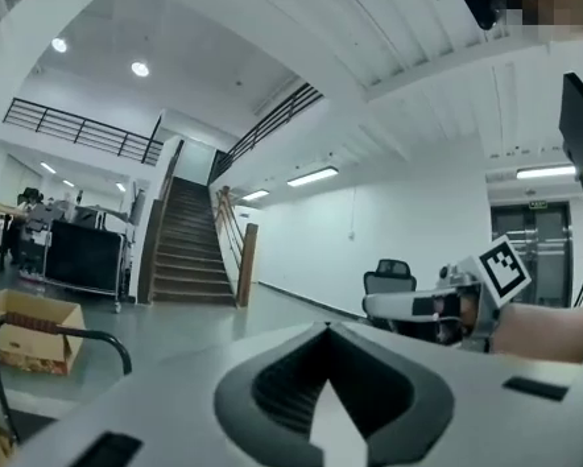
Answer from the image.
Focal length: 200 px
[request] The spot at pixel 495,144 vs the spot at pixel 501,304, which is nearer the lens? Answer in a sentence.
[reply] Out of the spot at pixel 495,144 and the spot at pixel 501,304, closest to the camera is the spot at pixel 501,304.
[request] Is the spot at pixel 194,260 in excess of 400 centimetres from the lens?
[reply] nope
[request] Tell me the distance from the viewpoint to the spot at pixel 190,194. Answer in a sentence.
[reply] From where the picture was taken, the spot at pixel 190,194 is about 552 centimetres away.
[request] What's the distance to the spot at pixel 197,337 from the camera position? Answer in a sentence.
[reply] The estimated depth of the spot at pixel 197,337 from the camera is 173 centimetres.
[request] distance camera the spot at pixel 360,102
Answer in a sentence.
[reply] Seen from the camera, the spot at pixel 360,102 lies at a depth of 161 centimetres.
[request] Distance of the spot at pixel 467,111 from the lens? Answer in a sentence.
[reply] Looking through the camera, the spot at pixel 467,111 is about 142 centimetres away.
